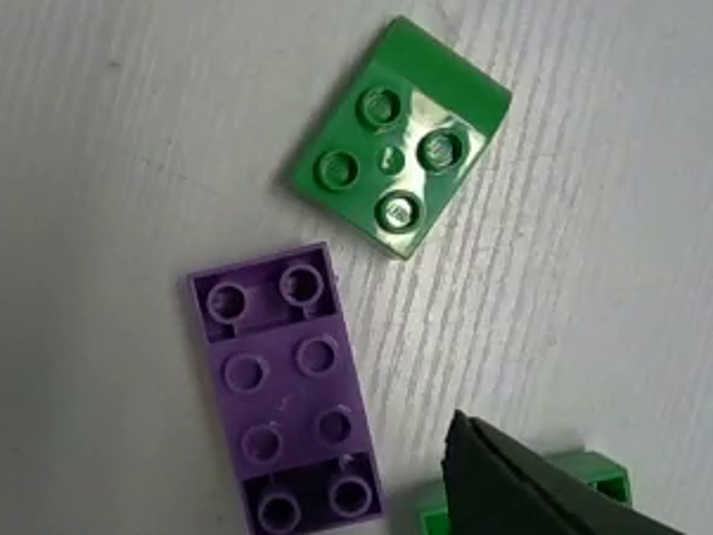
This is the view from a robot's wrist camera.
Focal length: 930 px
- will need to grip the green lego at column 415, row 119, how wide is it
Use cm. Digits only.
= 3.2
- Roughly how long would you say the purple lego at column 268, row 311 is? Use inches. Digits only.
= 2.5
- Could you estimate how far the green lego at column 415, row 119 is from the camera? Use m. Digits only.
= 0.200
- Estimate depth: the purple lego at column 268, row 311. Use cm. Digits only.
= 20.8
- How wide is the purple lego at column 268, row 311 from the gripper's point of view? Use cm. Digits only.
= 3.1
